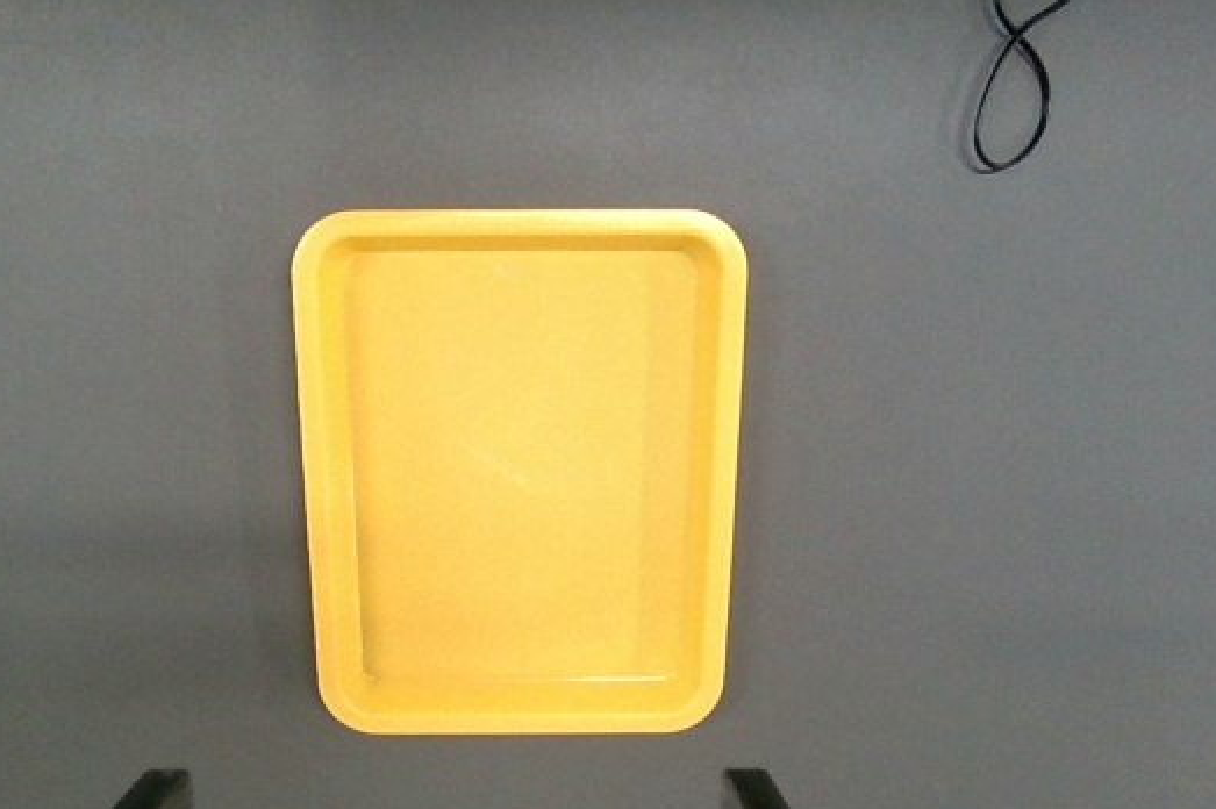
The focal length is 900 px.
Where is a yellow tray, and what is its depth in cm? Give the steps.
Location: (521, 375)
Endpoints: (519, 212), (519, 731)
Span in the image = 731 - 212 = 519 px
Actual span ~ 32.9 cm
Depth = focal length * actual span / span in the image = 900 * 32.9 / 519 = 57.1 cm
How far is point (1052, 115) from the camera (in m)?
0.520
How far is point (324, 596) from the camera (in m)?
0.577
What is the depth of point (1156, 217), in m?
0.533
